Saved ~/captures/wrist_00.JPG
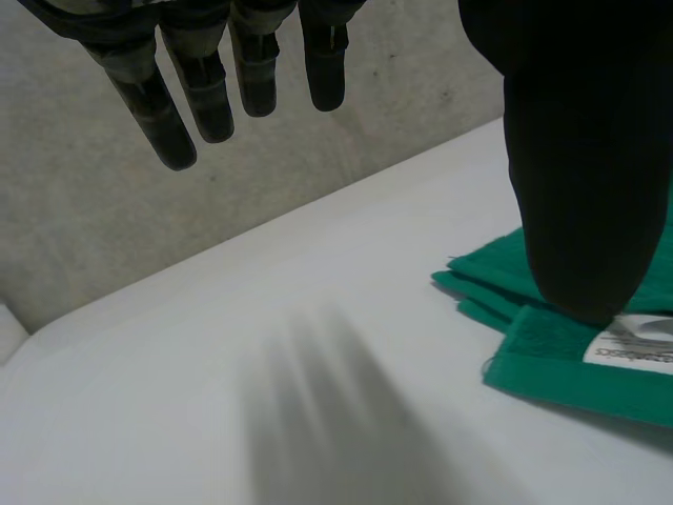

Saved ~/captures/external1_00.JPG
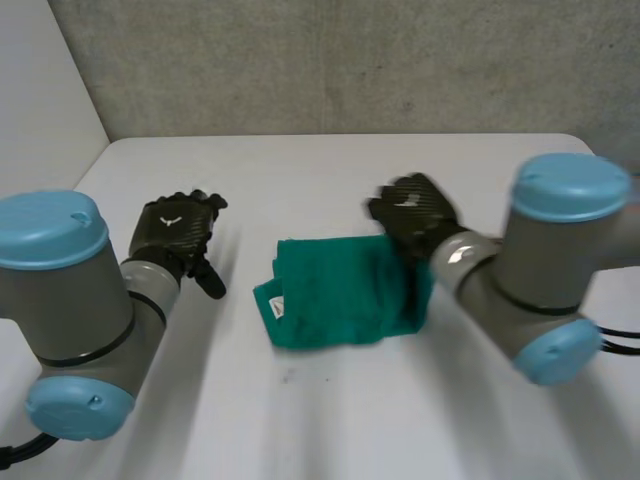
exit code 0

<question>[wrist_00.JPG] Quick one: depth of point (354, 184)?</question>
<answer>About 693 mm</answer>
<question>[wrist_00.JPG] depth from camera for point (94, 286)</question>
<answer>About 648 mm</answer>
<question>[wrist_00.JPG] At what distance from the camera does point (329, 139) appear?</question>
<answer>About 679 mm</answer>
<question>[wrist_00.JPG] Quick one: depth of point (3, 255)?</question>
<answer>About 601 mm</answer>
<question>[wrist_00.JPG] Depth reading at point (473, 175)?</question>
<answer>About 579 mm</answer>
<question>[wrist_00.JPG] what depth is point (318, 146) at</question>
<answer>About 678 mm</answer>
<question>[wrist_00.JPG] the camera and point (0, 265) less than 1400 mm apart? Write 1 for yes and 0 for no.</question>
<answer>1</answer>
